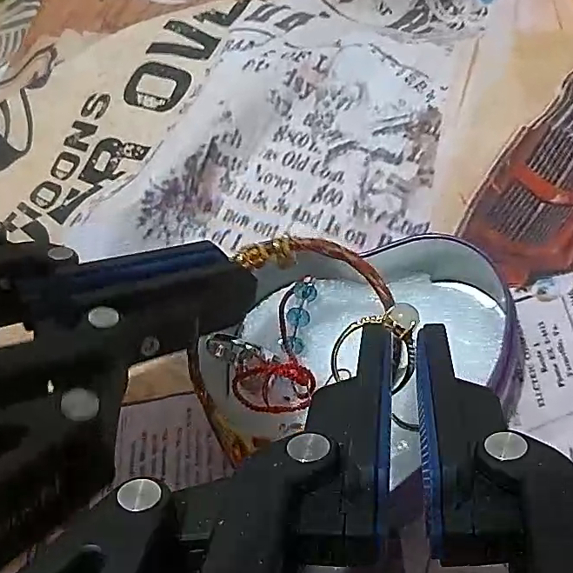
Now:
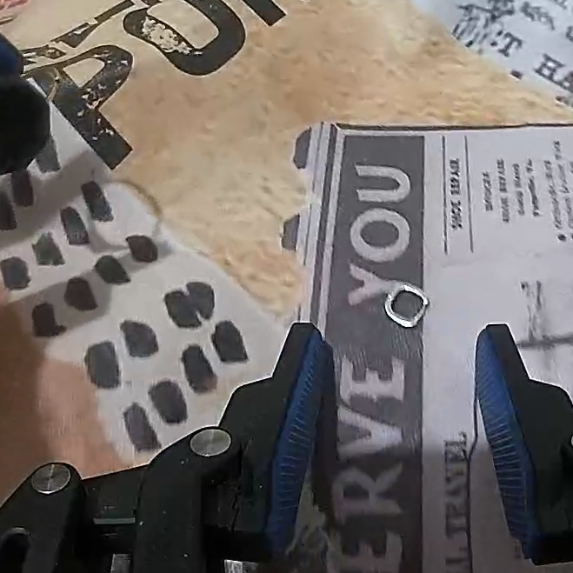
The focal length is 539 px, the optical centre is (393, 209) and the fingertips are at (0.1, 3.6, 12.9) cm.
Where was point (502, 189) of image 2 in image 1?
[141, 458]
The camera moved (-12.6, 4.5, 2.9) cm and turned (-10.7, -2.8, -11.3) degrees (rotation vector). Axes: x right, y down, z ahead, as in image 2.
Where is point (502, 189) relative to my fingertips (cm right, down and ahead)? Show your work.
Match in image 1: (141, 458)
Lens distortion: too large to triangulate
Estimated depth ≈ 15.2 cm
Right of the camera = (x − centre x) × depth / focal length = (502 − 393) × 15.2 / 539 = 3.1 cm
Down from the camera = (y − centre y) × depth / focal length = (189 − 209) × 15.2 / 539 = -0.6 cm
From the fingertips = (right, down, depth) − fingertips = (3.1, -0.6, 15.2) − (0.1, 3.6, 12.9) = (3.0, -4.2, 2.3) cm
Between the fingers? no
